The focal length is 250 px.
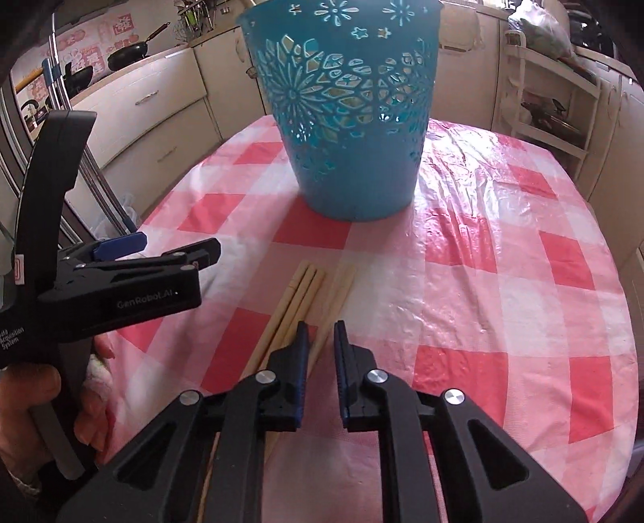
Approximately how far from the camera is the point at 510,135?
23.05 inches

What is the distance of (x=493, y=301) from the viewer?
0.123 meters

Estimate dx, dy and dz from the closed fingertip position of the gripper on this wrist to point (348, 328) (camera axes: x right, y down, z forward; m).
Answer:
(0.013, -0.005, 0.002)

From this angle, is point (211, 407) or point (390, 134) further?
point (390, 134)

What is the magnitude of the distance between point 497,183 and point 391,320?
0.188m

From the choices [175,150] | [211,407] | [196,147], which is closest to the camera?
[211,407]

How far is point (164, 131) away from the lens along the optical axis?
90.6cm

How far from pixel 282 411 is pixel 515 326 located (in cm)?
13.4

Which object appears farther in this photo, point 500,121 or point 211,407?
point 500,121

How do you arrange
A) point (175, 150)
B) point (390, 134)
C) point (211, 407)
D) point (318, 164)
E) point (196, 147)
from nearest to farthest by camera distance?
point (211, 407) → point (390, 134) → point (318, 164) → point (175, 150) → point (196, 147)

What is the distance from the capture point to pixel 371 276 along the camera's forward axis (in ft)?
0.490

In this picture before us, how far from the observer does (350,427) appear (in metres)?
0.065

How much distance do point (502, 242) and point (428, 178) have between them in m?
0.092

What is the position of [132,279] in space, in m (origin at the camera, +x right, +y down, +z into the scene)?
(-0.080, 0.004, 0.082)

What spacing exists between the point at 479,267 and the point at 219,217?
0.214m

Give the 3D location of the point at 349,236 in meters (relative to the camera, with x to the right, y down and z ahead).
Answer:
(0.020, -0.024, 0.173)

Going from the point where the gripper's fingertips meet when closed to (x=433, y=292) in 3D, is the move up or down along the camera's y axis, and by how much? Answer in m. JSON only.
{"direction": "up", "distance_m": 0.023}

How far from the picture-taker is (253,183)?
235 millimetres

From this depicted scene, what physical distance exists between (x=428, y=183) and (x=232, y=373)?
213 mm

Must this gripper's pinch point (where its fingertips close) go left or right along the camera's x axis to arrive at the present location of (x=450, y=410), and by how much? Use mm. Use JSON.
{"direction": "right", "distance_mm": 37}

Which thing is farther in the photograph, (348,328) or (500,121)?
(500,121)

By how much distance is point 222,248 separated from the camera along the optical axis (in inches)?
7.23

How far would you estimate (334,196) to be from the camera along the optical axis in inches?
6.58

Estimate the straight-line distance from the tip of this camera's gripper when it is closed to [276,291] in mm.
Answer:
43

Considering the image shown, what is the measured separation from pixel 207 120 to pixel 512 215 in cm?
154.1

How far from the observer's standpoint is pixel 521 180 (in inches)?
7.48

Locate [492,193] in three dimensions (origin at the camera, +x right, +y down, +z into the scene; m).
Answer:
(0.157, -0.071, 0.182)
